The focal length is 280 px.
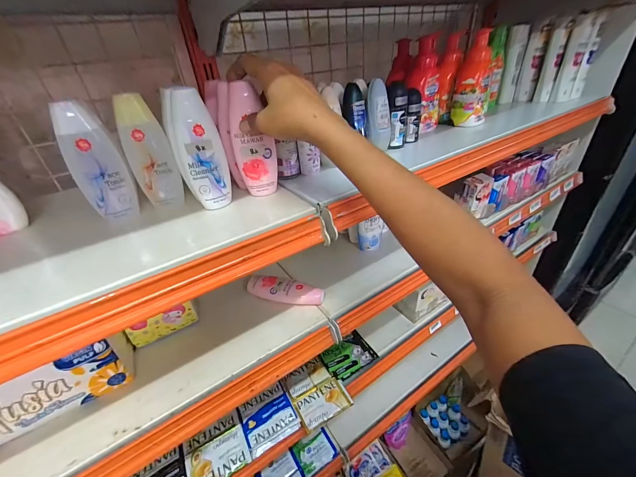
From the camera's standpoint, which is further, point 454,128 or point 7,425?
point 454,128

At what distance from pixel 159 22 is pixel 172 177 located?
0.315 metres

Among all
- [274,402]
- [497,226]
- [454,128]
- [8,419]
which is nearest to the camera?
[8,419]

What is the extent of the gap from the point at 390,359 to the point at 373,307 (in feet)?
0.725

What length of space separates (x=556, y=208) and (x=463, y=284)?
0.983 metres

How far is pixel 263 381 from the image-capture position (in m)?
0.397

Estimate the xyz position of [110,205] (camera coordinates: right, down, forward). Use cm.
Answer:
(-24.7, -4.0, 33.4)

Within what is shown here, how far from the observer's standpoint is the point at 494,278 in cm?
22.9

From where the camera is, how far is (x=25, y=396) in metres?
0.313

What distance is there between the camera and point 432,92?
0.537 meters

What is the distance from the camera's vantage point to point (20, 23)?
46.2cm

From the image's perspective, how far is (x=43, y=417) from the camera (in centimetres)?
33.3

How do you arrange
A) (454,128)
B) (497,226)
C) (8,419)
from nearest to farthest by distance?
(8,419) < (454,128) < (497,226)

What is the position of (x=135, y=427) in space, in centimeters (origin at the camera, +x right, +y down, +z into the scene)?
(-21.8, 22.6, 33.5)

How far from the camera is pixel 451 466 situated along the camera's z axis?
106.6 cm

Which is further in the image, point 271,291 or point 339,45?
point 339,45

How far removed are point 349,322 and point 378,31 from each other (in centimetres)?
70.5

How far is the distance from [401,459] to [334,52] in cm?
141.9

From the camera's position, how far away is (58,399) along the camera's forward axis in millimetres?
333

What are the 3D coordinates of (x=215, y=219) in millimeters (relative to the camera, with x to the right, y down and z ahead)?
(-141, -27, 385)

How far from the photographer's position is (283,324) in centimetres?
44.2

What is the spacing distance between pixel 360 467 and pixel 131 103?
1334 mm

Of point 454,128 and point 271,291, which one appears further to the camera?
point 454,128
